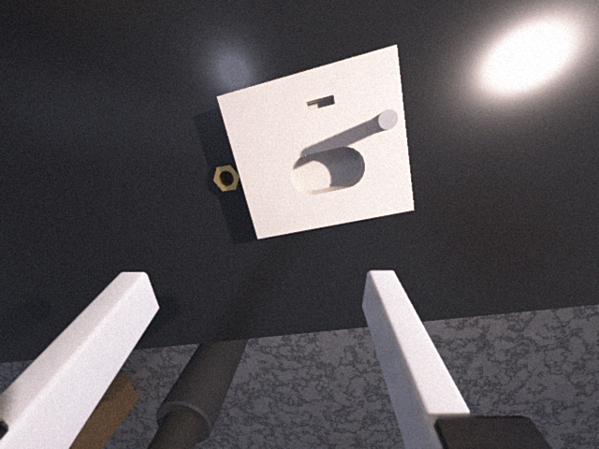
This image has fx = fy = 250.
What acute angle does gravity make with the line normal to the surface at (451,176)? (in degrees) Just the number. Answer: 0
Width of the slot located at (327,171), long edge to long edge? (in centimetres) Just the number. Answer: 4
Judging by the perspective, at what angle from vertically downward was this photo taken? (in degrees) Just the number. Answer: 18
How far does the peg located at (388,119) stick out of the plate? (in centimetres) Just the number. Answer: 5
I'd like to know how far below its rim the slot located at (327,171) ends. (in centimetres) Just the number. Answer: 3
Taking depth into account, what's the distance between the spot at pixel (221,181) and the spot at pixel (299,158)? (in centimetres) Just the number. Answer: 9
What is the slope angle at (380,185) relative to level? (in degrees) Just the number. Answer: 0
